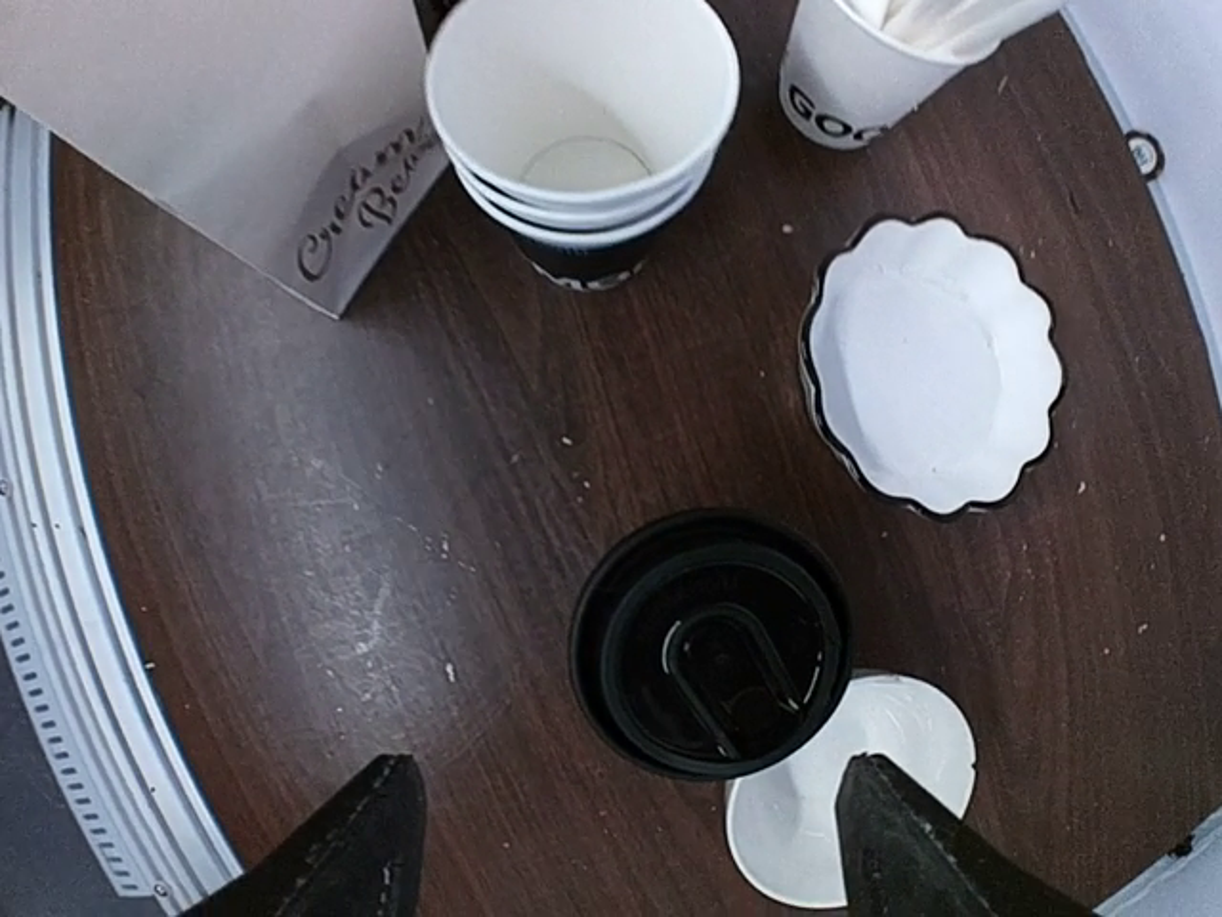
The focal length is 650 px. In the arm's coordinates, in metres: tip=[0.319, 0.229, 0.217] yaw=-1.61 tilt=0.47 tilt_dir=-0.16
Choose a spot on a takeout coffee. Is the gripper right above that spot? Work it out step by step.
Takeout coffee: at (711, 640)
Where the gripper would land: (611, 664)
Gap right in the image ~ 0.029 m
Gap up in the image ~ 0.006 m
Image right, in the arm's axes = (cos(yaw), sin(yaw)) = (cos(-1.61), sin(-1.61)) = (-0.039, -0.999)
Image up, in the arm's axes = (-sin(yaw), cos(yaw)) = (0.999, -0.039)
Move = gap right * image right + gap up * image up = 0.029 * (-0.039, -0.999) + 0.006 * (0.999, -0.039) = (0.005, -0.029) m
Target = tip + move = (0.319, 0.229) + (0.005, -0.029) = (0.324, 0.200) m
Distance to move = sqrt(0.005**2 + (-0.029)**2) = 0.029 m
Lined up (within 0.02 m)? 0.029 >= 0.02, so no
